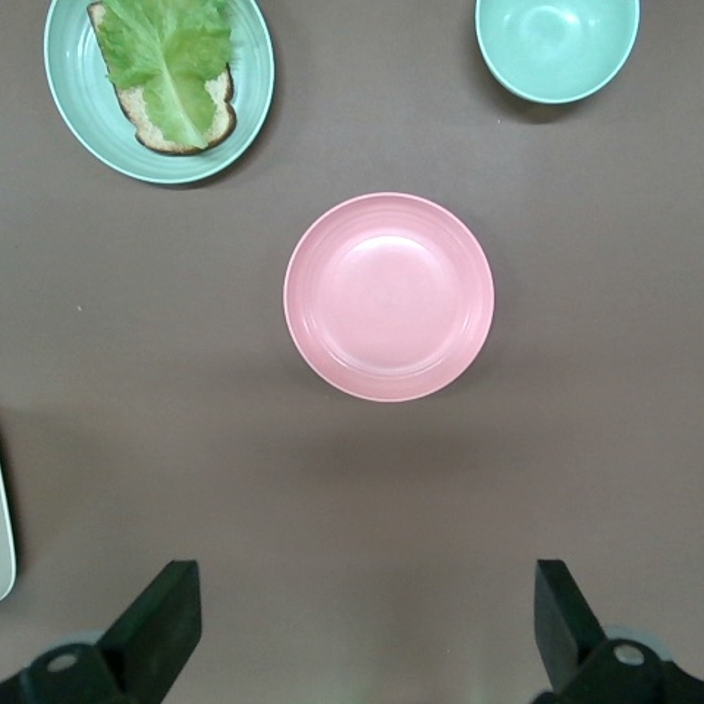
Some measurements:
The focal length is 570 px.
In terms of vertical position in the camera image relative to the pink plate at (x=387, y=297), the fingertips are further down.
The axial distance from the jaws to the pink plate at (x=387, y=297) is 40.3 centimeters.
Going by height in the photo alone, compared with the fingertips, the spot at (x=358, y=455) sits higher.
